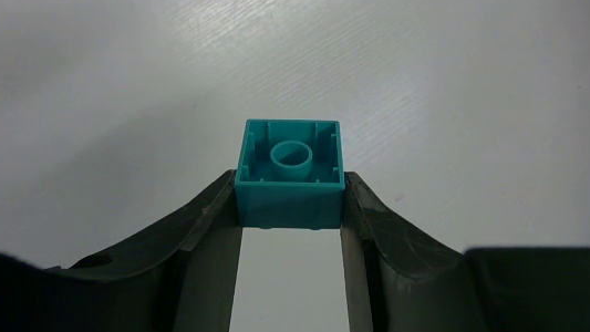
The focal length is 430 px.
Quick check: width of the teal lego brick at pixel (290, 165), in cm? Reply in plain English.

To grasp the teal lego brick at pixel (290, 165), the gripper must open about 3.2 centimetres.

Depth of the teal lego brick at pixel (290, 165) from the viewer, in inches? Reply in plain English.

The teal lego brick at pixel (290, 165) has a depth from the camera of 5.5 inches.

